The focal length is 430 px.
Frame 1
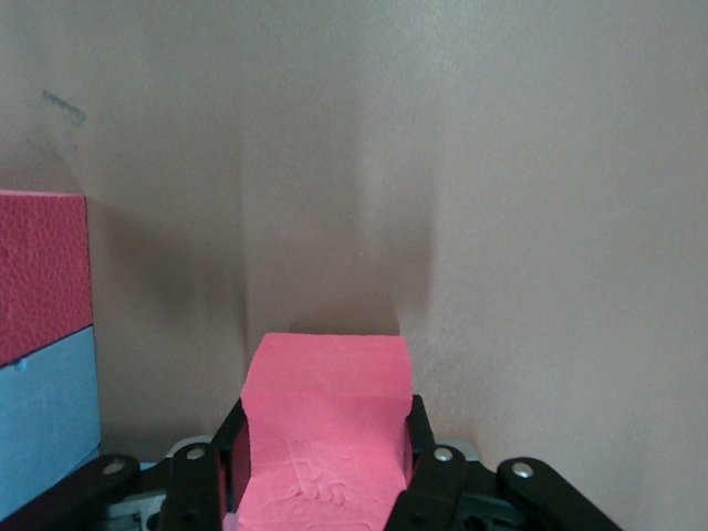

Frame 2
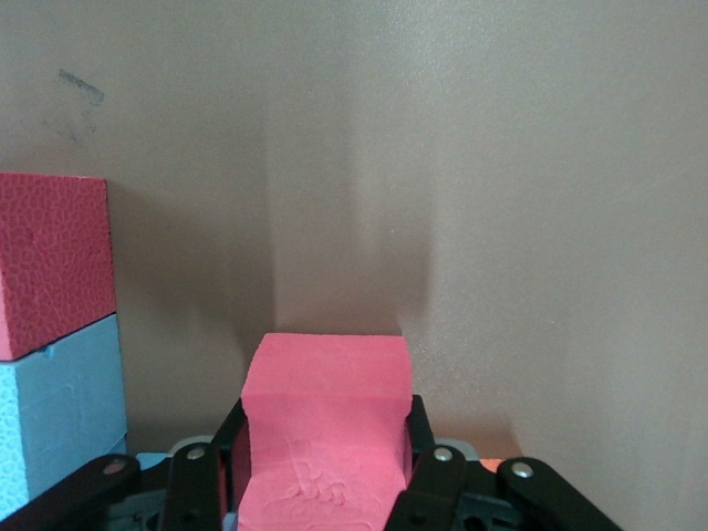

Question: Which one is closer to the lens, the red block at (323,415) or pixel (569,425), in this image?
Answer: the red block at (323,415)

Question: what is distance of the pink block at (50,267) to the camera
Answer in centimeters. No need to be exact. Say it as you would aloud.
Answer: fifteen centimetres

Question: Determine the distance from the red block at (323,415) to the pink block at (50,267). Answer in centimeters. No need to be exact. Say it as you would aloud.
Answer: eleven centimetres

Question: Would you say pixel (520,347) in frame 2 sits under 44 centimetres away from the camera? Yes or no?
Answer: yes

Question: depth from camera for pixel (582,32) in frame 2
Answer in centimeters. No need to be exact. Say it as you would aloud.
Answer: seventeen centimetres

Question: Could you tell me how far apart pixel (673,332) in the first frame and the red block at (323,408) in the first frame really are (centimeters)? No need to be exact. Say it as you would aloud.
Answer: seventeen centimetres

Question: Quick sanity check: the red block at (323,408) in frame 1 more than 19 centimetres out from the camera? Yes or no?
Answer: no

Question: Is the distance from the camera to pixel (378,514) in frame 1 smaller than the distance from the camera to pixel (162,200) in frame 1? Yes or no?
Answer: yes

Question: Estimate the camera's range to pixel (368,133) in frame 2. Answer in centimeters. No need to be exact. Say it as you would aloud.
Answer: eighteen centimetres

